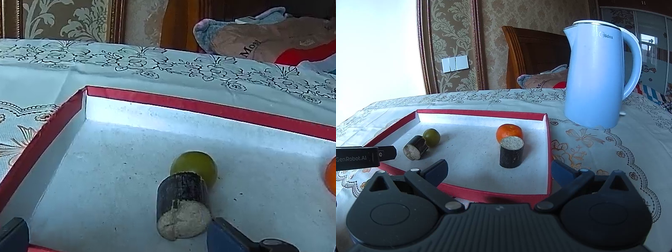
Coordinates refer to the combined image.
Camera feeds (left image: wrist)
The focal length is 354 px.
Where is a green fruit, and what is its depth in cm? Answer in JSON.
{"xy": [195, 167], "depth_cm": 23.8}
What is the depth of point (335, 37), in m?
1.424
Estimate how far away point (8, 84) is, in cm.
40.0
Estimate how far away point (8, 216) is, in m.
0.196
